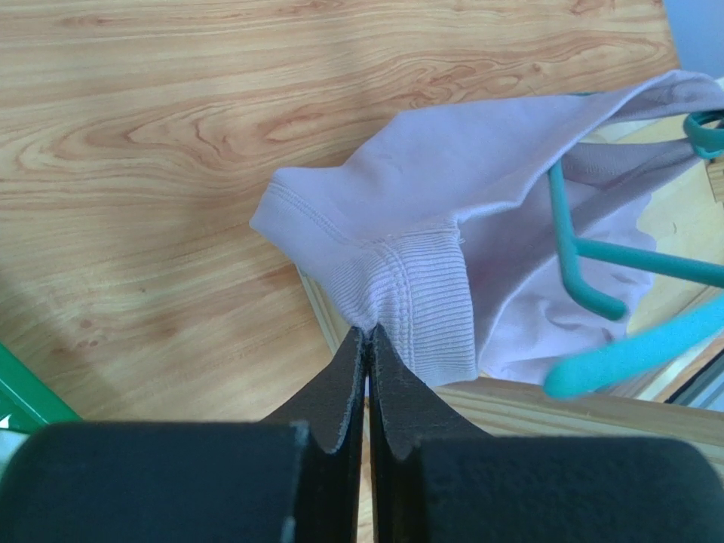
Find the distance between the spot at pixel (x=557, y=311) and the camera. Answer in millimeters. Roughly is fine. Don't use digits. three hundred ninety-three millimetres
distance from camera to the spot at pixel (x=99, y=342), in millimeters? Roughly is fine. Don't use digits. two hundred seventy millimetres
Do you think the spot at pixel (x=536, y=348) or the spot at pixel (x=354, y=393) is closer to the camera? the spot at pixel (x=354, y=393)
Compute the norm of the vector from the spot at pixel (x=99, y=342) to the spot at pixel (x=248, y=257). Answer in millimeters. Roughly is fine. Don't use digits. ninety-seven millimetres
Compute the depth of the spot at pixel (x=152, y=176) in camera coordinates. Answer in millimeters. Roughly is fine. Don't use digits. two hundred ninety-one millimetres
What's the camera's distance to the spot at pixel (x=248, y=257), in millimeters? Roughly is fine. Don't use digits. three hundred fourteen millimetres
How far off is the spot at pixel (x=73, y=62) from whoever took this picture, in millimeters? Roughly is fine. Don't use digits. two hundred seventy-seven millimetres
